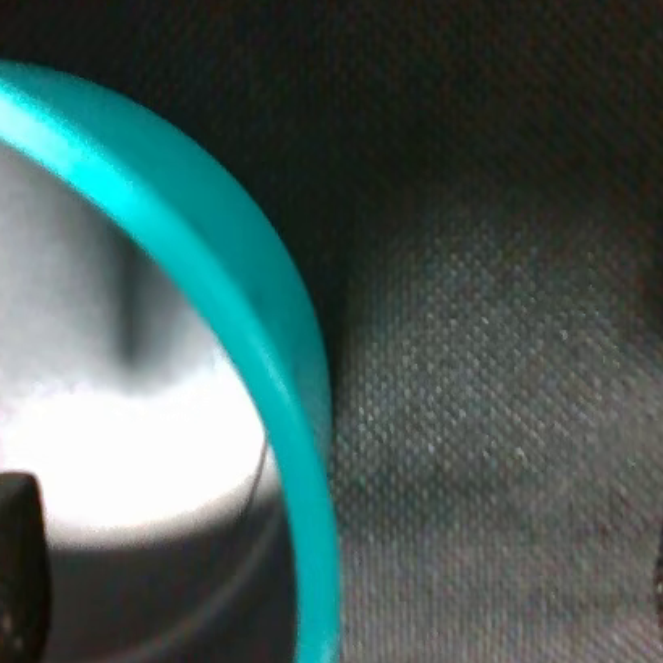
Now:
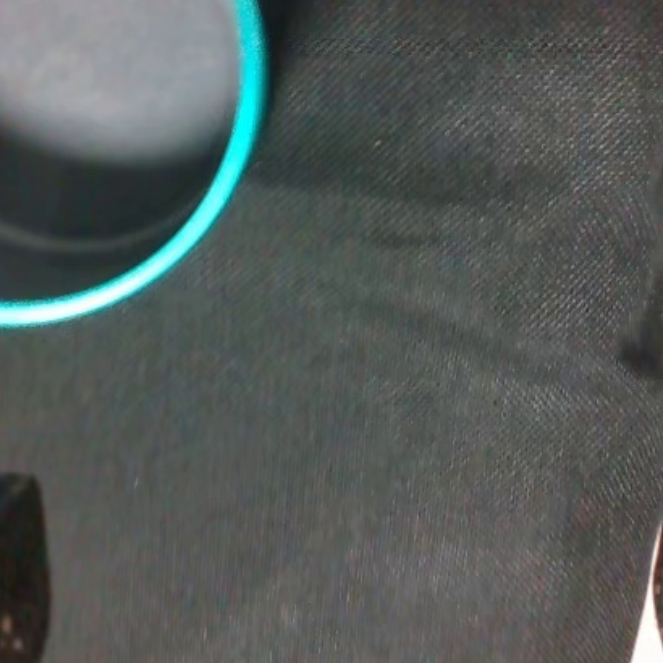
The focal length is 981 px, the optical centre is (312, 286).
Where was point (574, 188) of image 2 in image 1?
out of view
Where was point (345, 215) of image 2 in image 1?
[477, 570]
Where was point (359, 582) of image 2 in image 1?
out of view
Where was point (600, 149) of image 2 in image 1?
out of view
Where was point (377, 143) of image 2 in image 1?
[517, 454]
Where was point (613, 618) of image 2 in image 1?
out of view
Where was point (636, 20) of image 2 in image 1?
out of view
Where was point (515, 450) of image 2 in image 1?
out of view
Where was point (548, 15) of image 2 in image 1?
out of view
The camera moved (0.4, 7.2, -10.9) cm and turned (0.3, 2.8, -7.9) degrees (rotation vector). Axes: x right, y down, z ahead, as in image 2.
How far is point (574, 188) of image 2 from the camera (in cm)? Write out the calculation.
Same point in image 1: out of view, so can't triangulate
Depth by eye ≈ 27.8 cm
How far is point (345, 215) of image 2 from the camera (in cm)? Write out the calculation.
Same point in image 1: (477, 570)
Lens distortion: small
Corrected for the turn = (477, 570) rotated by (-0.3, -2.8, 7.9) degrees = (388, 590)
Disparity in y = 590 − 215 = 375 px
Pixels from centre = 590 − 286 = 304 px
Depth = (focal length × move down − pixels from centre × move ahead) / disparity = (981 × 7.2 − 304 × (-10.9)) / 375 = (7063.2 − (-3313.6)) / 375 = 10376.8 / 375 = 27.7 cm
